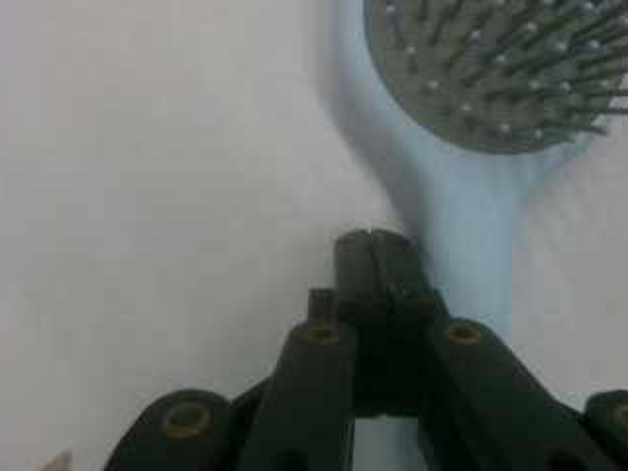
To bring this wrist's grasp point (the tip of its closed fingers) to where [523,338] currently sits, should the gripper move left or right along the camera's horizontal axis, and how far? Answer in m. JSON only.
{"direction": "right", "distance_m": 0.045}

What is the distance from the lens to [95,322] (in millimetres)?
136

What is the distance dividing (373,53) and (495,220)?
4.2cm

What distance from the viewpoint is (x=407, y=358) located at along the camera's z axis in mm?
74

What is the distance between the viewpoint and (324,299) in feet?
0.284

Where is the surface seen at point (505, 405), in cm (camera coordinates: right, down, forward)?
(2.4, 2.1, 5.2)

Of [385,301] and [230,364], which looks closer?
[385,301]

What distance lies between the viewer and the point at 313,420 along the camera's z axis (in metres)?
0.051

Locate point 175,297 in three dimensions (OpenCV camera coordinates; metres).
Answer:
(-0.043, 0.019, 0.134)

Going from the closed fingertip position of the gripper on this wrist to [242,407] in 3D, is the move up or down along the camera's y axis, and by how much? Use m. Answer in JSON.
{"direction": "down", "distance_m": 0.018}

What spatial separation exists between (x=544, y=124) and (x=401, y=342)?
0.165ft

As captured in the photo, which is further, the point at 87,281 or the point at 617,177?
the point at 87,281

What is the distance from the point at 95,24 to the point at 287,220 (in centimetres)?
8.2

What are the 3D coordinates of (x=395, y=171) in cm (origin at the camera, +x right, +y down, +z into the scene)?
(2.4, -1.8, 12.3)

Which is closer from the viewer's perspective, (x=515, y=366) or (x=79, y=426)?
(x=515, y=366)

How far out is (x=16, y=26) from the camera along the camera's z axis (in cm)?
13.0

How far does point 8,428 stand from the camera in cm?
14.1

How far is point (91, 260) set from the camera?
134 mm

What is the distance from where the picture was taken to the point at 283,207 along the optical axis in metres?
0.129

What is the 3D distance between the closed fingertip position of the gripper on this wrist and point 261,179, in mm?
41

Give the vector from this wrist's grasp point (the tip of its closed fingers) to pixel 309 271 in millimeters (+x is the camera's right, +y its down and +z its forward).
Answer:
(-15, 5, 18)

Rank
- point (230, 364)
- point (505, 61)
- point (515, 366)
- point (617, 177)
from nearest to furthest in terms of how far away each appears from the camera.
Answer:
point (515, 366)
point (505, 61)
point (617, 177)
point (230, 364)

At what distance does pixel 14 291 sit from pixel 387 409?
124 mm

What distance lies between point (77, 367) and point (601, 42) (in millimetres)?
170

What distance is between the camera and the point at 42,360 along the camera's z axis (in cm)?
13.8

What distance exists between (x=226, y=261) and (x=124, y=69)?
0.065 m

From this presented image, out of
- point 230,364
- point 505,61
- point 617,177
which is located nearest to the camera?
point 505,61
